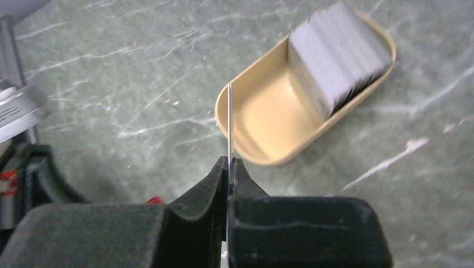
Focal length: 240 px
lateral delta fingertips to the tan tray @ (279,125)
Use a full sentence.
Relative to the jaws, the side-to-side position of the tan tray @ (279,125) is 49 mm right.
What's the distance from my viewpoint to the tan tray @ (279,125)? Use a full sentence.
Seen from the camera, the tan tray @ (279,125) lies at a depth of 282 mm.
